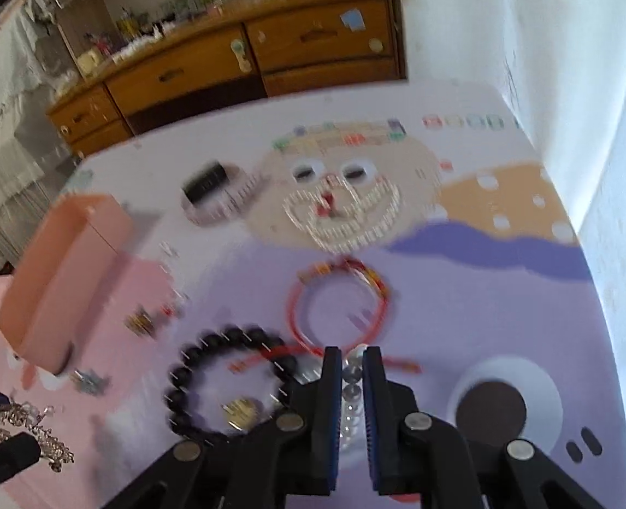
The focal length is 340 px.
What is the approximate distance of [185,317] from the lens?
8.90 inches

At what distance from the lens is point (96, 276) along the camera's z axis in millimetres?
271

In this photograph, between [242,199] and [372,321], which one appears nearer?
[372,321]

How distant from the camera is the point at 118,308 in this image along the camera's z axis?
250mm

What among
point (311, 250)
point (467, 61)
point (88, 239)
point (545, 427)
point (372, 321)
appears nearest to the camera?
point (545, 427)

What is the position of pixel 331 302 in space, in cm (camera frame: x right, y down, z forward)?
(1.1, 3.0, 20.4)

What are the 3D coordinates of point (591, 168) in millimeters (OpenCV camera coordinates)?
(176, -59, 155)

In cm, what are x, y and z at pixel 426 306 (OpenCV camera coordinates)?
(6.6, 3.0, 18.6)

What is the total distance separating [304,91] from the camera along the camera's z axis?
2.567ft

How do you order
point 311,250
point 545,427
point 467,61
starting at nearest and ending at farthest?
point 545,427 → point 311,250 → point 467,61

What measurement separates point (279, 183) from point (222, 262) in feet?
0.282

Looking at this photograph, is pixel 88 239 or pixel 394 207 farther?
pixel 88 239

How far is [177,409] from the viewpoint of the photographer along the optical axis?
17.7 centimetres

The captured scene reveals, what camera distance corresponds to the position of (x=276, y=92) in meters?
0.793

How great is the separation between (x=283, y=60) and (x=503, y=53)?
0.587 m

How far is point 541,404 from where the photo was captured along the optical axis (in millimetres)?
133

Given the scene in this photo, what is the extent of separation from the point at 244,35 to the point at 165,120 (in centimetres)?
37.8

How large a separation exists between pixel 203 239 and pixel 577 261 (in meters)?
0.284

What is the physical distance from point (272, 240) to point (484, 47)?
0.350m

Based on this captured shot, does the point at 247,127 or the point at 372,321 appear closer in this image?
the point at 372,321

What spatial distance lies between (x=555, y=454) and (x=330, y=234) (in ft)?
0.658

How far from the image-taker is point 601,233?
0.147 meters

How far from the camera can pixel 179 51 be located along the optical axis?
0.703 metres
